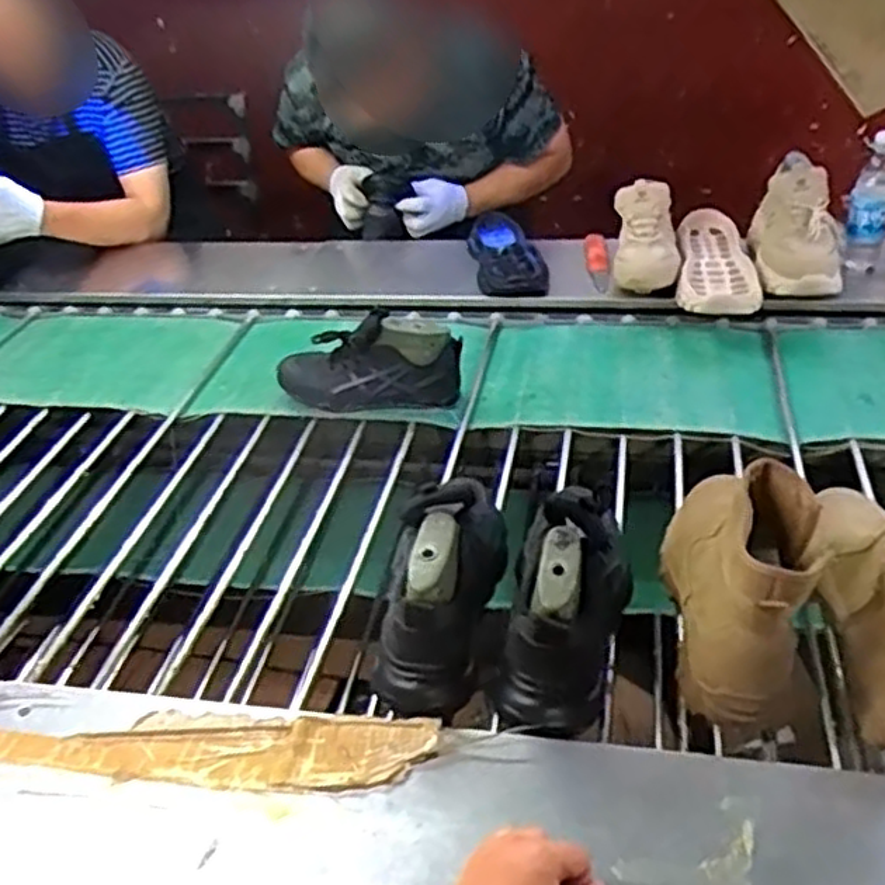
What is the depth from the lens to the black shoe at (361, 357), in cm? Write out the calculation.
Edge pixels: (277, 365), (460, 355)
Physical size across the line of sight: about 26.1 cm
Size in the image = sqrt((460 - 277)^2 + (365 - 355)^2) = 183 px
Focal length: about 870 px
Distance = focal length * physical size / size in the image = 870 * 26.1 / 183 = 124.1 cm
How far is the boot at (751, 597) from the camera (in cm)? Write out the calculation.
Edge pixels: (735, 475), (753, 738)
Physical size across the line of sight: about 23.8 cm
Size in the image = sqrt((753 - 735)^2 + (738 - 475)^2) = 264 px
Distance = focal length * physical size / size in the image = 870 * 23.8 / 264 = 78.4 cm
